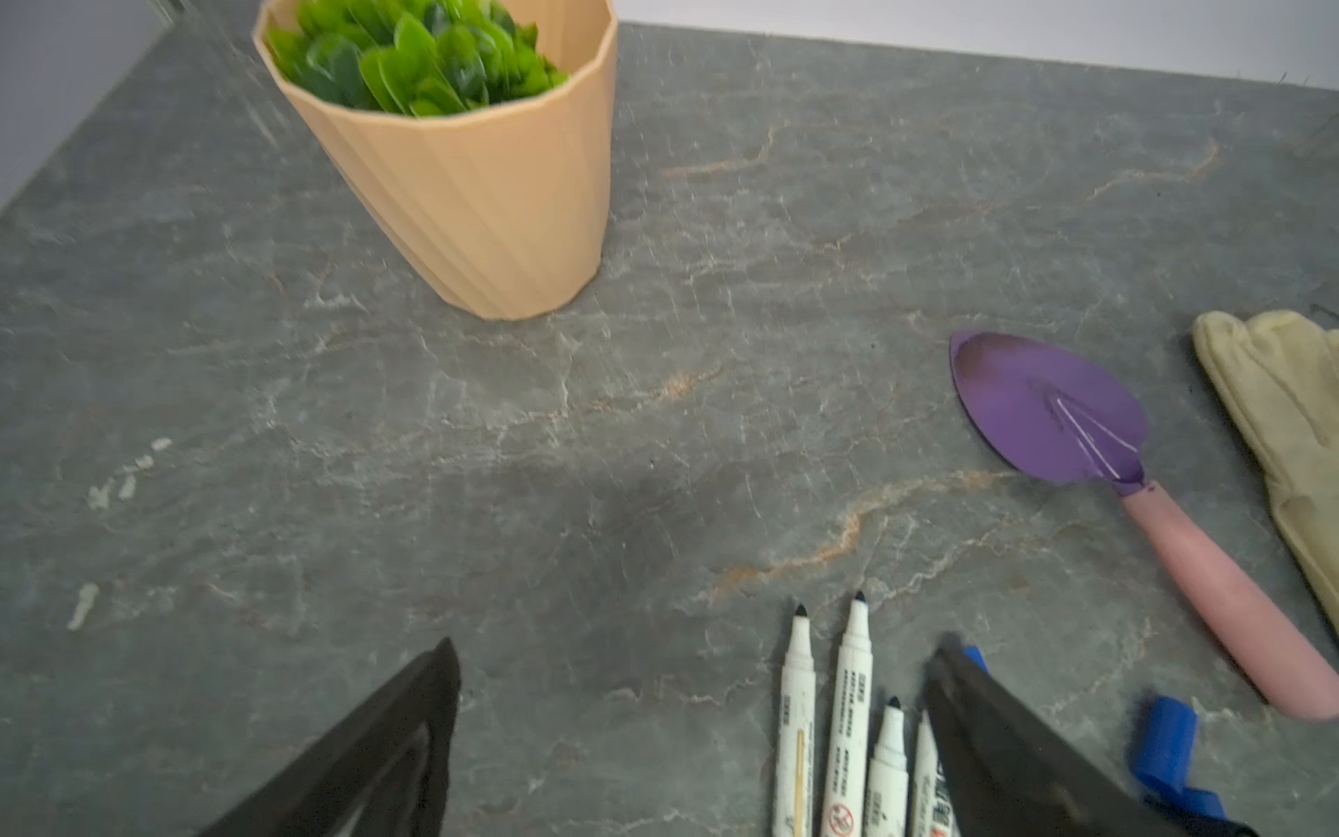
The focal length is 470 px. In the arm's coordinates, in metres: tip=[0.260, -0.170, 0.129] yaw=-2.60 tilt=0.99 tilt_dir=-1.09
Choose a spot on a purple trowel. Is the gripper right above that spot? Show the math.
Purple trowel: pixel (1053, 411)
Spot straight below the gripper: (647, 694)
Offset right in the picture ≈ 0.205 m
Offset up in the picture ≈ 0.118 m
Picture right, in the arm's axes = (cos(yaw), sin(yaw)) = (cos(-2.60), sin(-2.60)) = (-0.857, -0.516)
Picture up, in the arm's axes = (-sin(yaw), cos(yaw)) = (0.516, -0.857)
Move = offset right × picture right + offset up × picture up = 0.205 × (-0.857, -0.516) + 0.118 × (0.516, -0.857) = (-0.115, -0.207) m
New position = tip + move = (0.260, -0.170) + (-0.115, -0.207) = (0.145, -0.377) m
Distance to move = √((-0.115)² + (-0.207)²) = 0.237 m
Lined up (within 0.02 m)? 0.237 ≥ 0.02, so no
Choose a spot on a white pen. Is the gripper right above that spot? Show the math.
White pen: pixel (792, 803)
Spot straight below the gripper: (647, 694)
Offset right in the picture ≈ 0.055 m
Offset up in the picture ≈ -0.033 m
Picture right, in the arm's axes = (cos(yaw), sin(yaw)) = (cos(-2.60), sin(-2.60)) = (-0.857, -0.516)
Picture up, in the arm's axes = (-sin(yaw), cos(yaw)) = (0.516, -0.857)
Move = offset right × picture right + offset up × picture up = 0.055 × (-0.857, -0.516) + (-0.033) × (0.516, -0.857) = (-0.064, 0.000) m
New position = tip + move = (0.260, -0.170) + (-0.064, 0.000) = (0.196, -0.170) m
Distance to move = √((-0.064)² + 0.000²) = 0.064 m
Lined up (within 0.02 m)? 0.064 ≥ 0.02, so no
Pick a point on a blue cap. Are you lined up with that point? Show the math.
Blue cap: pixel (1169, 736)
Spot straight below the gripper: (647, 694)
Offset right in the picture ≈ 0.214 m
Offset up in the picture ≈ -0.015 m
Picture right, in the arm's axes = (cos(yaw), sin(yaw)) = (cos(-2.60), sin(-2.60)) = (-0.857, -0.516)
Picture up, in the arm's axes = (-sin(yaw), cos(yaw)) = (0.516, -0.857)
Move = offset right × picture right + offset up × picture up = 0.214 × (-0.857, -0.516) + (-0.015) × (0.516, -0.857) = (-0.191, -0.098) m
New position = tip + move = (0.260, -0.170) + (-0.191, -0.098) = (0.069, -0.268) m
Distance to move = √((-0.191)² + (-0.098)²) = 0.215 m
Lined up (within 0.02 m)? 0.215 ≥ 0.02, so no
